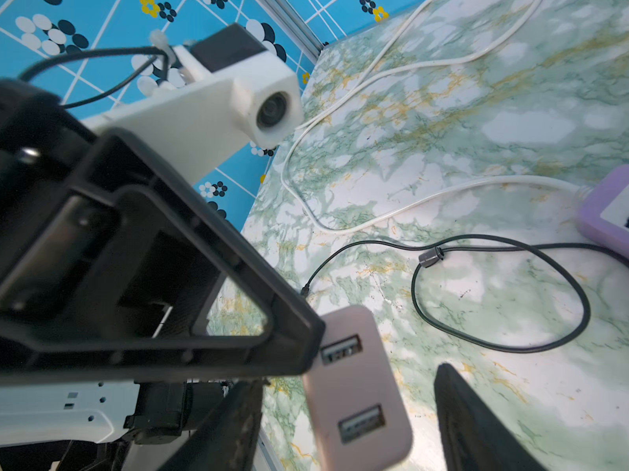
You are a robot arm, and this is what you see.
viewer distance to the pink charger located at 357,413: 7 cm
